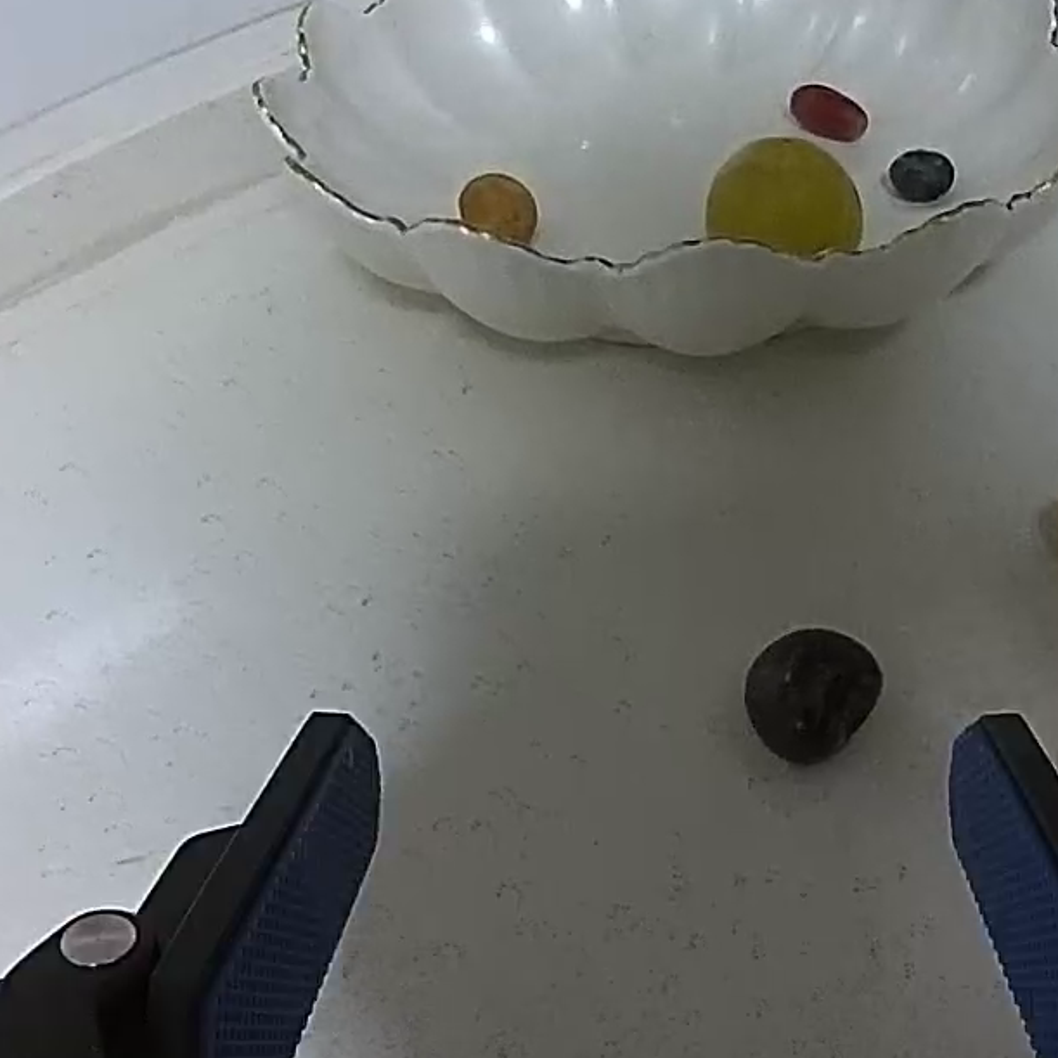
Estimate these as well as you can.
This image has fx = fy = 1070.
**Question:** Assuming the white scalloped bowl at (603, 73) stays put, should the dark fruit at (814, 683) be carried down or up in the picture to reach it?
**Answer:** up

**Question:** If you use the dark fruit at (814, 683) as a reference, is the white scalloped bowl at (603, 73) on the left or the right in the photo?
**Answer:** left

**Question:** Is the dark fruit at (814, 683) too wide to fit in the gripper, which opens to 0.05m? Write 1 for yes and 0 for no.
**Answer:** 0

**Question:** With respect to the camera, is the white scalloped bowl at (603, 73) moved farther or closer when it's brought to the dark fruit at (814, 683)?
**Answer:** closer

